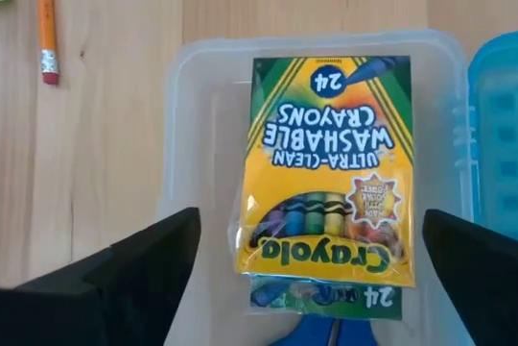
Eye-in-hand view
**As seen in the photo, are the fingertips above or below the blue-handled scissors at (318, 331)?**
above

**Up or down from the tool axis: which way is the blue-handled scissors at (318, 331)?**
down

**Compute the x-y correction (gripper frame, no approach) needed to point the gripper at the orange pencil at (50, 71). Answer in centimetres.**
left: 15.0, up: 4.8

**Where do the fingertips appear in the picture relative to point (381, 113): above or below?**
below

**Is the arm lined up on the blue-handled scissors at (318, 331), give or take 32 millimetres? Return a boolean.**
false

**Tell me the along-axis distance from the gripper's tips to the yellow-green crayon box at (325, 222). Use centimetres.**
1.0

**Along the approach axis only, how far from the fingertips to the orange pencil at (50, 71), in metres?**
0.097

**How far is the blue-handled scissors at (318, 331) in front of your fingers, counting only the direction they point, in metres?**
0.021

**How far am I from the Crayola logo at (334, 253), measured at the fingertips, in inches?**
0.7

